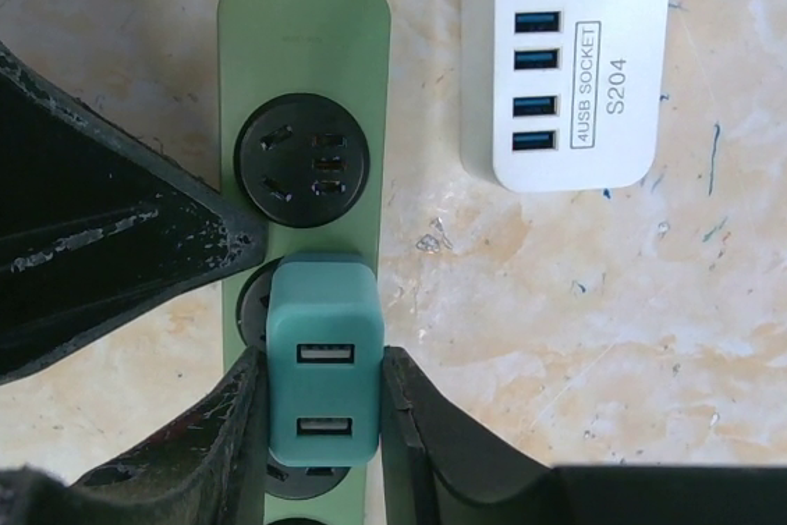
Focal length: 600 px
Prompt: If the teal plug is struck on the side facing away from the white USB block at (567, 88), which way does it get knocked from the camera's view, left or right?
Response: Right

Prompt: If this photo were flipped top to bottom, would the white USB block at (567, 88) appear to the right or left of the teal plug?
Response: Right

